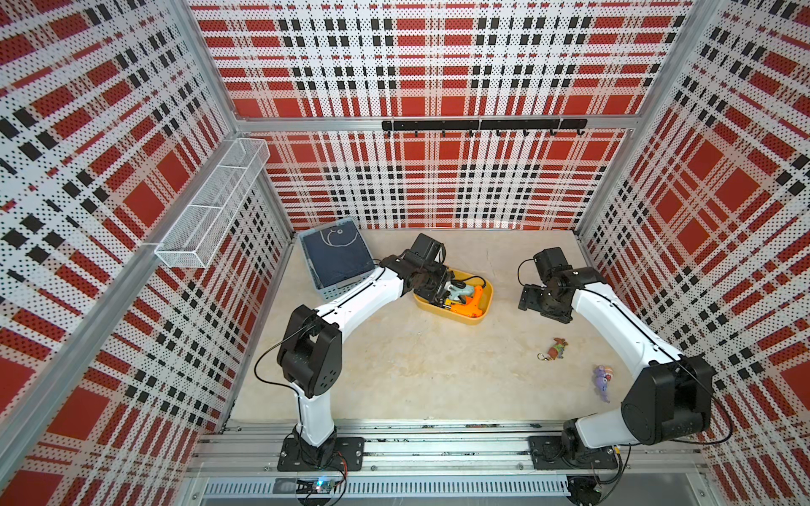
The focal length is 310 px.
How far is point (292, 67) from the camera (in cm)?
80.9
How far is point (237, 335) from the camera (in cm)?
94.2
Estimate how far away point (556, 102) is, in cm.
89.0
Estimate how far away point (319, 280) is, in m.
1.031
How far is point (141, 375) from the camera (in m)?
0.624
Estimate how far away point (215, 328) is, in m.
0.844
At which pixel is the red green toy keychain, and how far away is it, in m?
(556, 351), 0.904 m
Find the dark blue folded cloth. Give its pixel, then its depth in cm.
(336, 254), 108.2 cm
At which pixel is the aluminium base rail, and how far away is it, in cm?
(402, 461), 74.2 cm
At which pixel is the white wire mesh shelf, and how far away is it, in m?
(196, 235), 0.704 m
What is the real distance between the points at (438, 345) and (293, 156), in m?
0.770
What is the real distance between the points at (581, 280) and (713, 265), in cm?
39.3
